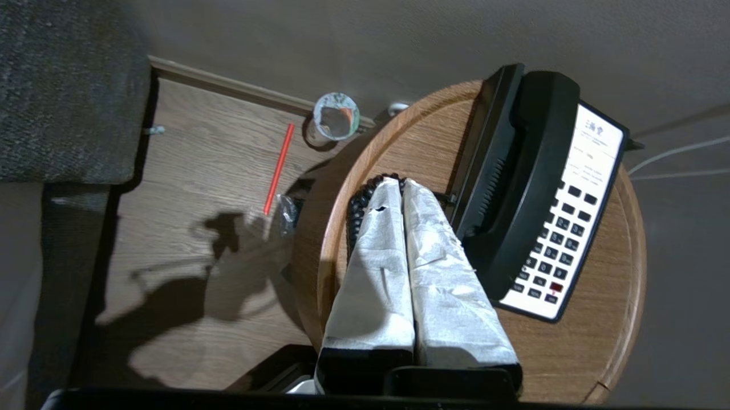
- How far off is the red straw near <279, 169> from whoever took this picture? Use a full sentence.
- In this image, the depth of the red straw near <279, 169> is roughly 90.0 centimetres.
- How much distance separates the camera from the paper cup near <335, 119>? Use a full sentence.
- From the lens, the paper cup near <335, 119> is about 76.5 centimetres away.
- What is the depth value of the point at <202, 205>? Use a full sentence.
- The range from the camera to the point at <202, 205> is 83.8 centimetres.
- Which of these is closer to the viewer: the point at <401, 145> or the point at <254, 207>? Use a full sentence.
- Of the point at <401, 145> and the point at <254, 207>, the camera is closer to the point at <401, 145>.
